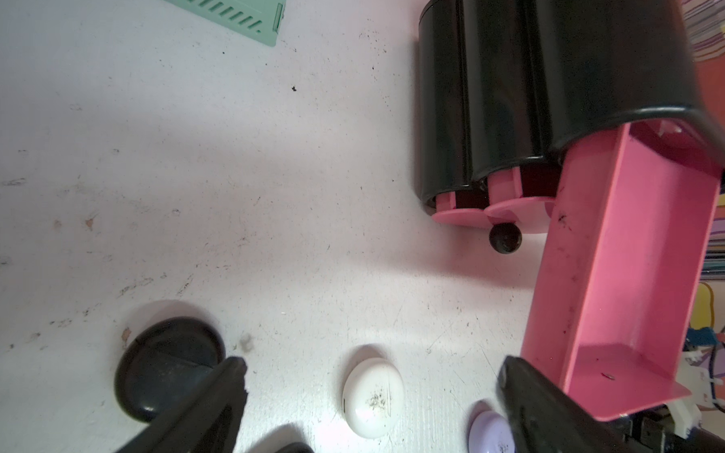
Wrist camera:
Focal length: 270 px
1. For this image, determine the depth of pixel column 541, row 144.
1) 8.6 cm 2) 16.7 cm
2)
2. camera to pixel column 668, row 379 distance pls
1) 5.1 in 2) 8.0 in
2)
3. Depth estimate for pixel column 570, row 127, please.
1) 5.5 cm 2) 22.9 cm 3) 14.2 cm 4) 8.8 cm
3)
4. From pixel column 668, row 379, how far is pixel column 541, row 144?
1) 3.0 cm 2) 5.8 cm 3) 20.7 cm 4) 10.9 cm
3)
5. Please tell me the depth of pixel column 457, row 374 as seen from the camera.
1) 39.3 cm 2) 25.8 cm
2)
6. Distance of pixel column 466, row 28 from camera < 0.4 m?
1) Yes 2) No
1)
